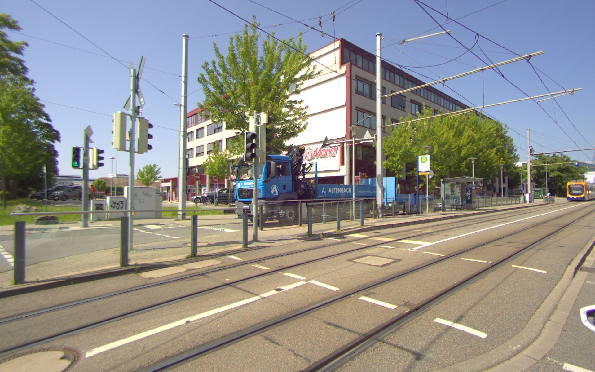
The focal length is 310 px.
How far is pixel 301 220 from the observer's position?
13.2 metres

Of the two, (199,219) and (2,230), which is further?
(199,219)

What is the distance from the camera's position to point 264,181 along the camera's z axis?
12.7 m

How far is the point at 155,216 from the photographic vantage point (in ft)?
51.0

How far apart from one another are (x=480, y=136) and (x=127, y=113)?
43264mm

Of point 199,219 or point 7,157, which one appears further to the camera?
point 7,157

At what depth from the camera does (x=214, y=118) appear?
17299 millimetres

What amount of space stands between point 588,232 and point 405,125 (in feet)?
72.9

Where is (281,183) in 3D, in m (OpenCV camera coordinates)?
(-0.81, -0.18, 13.39)

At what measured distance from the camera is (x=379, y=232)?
35.9ft

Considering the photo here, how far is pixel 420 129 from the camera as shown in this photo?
30797 millimetres

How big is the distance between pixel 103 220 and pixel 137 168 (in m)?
34.8

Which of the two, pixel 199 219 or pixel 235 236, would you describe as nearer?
pixel 235 236

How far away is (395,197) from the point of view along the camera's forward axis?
2045 centimetres

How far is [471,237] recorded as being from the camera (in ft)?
31.1

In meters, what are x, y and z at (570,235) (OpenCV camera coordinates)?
(8.88, 1.48, 10.02)

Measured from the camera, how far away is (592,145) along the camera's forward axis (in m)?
36.3

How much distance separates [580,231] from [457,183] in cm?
1524

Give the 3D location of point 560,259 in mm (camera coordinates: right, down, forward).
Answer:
(5459, 1426, 6379)

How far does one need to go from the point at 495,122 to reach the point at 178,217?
155 ft

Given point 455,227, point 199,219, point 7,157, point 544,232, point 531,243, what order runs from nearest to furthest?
point 531,243 → point 544,232 → point 455,227 → point 199,219 → point 7,157

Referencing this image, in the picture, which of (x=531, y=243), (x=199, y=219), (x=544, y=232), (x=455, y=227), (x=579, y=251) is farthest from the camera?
(x=199, y=219)

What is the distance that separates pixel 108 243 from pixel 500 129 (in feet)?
169
